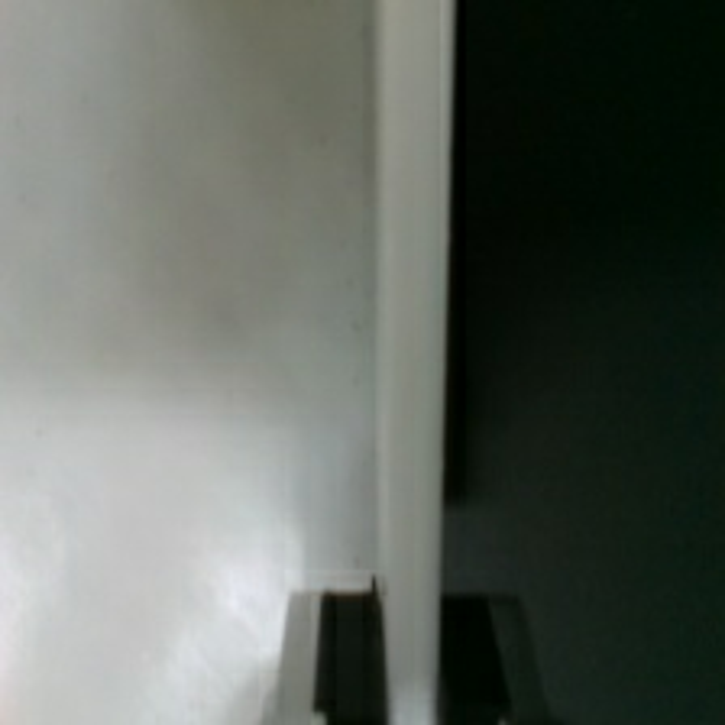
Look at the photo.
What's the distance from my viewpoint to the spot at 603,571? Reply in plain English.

Approximately 0.112 metres.

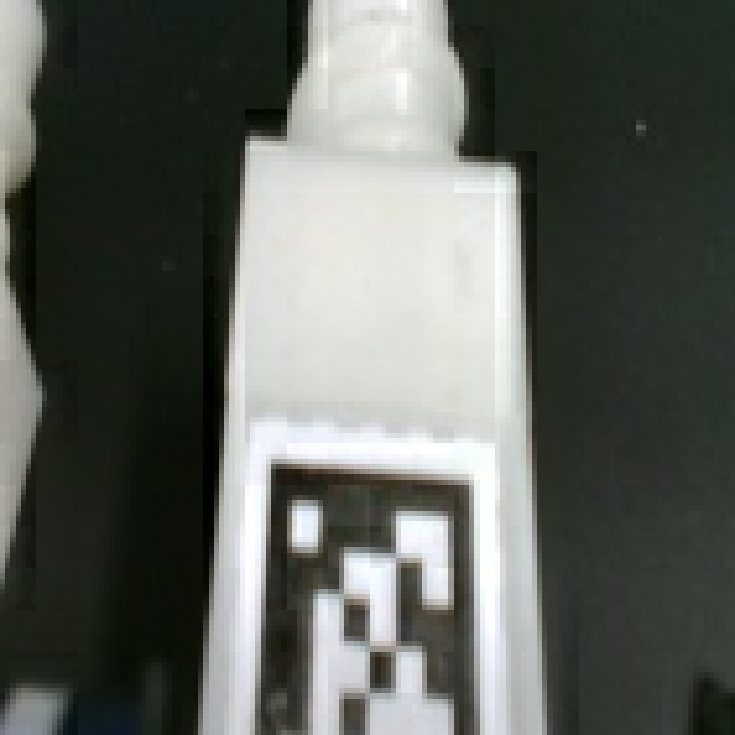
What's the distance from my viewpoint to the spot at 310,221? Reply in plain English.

Approximately 0.087 metres.

